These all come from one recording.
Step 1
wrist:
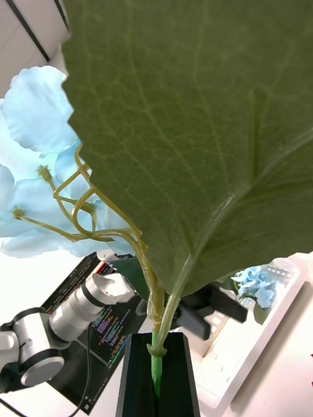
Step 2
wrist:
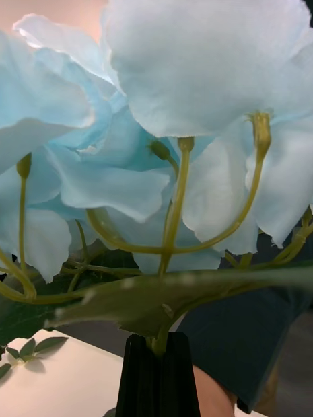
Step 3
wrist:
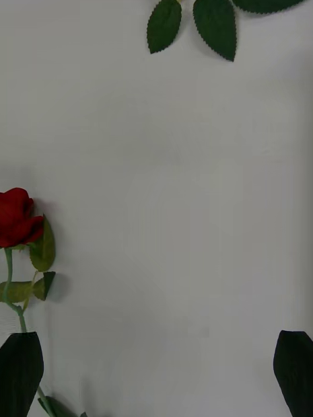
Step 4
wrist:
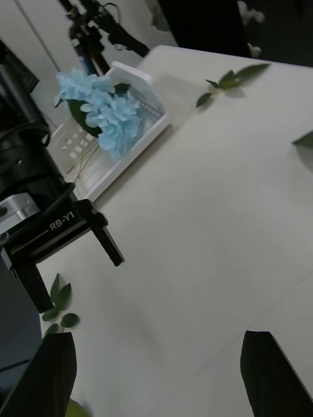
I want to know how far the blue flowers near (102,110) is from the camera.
1.9 ft
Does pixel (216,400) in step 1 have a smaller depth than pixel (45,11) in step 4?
yes
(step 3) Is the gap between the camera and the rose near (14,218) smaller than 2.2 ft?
yes
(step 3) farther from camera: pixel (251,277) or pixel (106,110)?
pixel (106,110)
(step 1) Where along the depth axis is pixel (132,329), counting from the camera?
6.1 ft
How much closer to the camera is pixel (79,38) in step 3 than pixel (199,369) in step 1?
1.2 ft
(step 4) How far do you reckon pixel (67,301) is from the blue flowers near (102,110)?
1.3 ft
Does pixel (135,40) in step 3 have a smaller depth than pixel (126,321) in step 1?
yes
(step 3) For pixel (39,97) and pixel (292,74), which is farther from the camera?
pixel (39,97)
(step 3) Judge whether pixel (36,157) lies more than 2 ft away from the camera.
no
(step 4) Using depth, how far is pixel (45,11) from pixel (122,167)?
6.1 ft
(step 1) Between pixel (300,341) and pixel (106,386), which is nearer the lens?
pixel (300,341)
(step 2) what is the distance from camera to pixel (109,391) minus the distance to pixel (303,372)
-2.1 ft
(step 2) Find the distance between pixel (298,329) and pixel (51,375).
4.1 ft
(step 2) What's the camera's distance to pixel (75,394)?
1.6 ft
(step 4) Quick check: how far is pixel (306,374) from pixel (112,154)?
1.6 ft
